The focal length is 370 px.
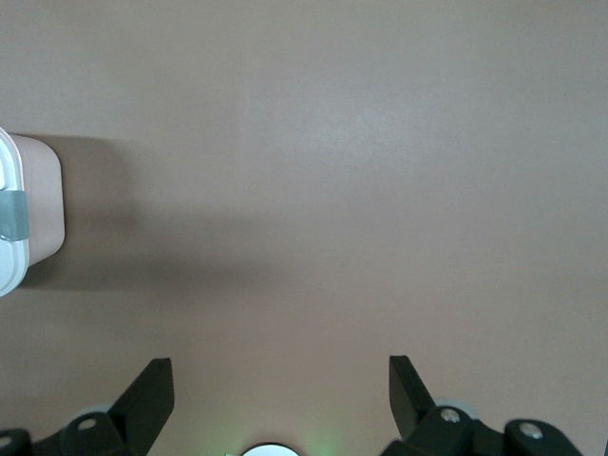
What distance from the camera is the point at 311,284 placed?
656 mm

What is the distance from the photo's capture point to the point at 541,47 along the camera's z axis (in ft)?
1.95

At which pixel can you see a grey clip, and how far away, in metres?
[10, 215], 0.452 metres

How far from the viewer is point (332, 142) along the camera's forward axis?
0.61 meters

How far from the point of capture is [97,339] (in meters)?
0.66

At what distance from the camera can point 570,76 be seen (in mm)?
605

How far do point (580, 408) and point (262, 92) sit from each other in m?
0.85

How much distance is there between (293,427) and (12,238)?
56.5 cm

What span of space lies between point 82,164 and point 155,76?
0.19 m

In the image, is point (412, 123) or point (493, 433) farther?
point (412, 123)

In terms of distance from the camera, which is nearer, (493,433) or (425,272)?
(493,433)

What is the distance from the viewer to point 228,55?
1.906ft

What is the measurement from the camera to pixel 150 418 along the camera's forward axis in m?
0.13

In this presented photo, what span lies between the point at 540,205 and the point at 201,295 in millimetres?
620

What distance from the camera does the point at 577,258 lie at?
2.179ft

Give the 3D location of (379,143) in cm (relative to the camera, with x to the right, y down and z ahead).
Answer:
(12.3, -14.3, 61.5)

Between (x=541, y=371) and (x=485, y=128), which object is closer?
(x=485, y=128)

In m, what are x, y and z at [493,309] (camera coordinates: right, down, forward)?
(0.347, 0.148, 0.677)
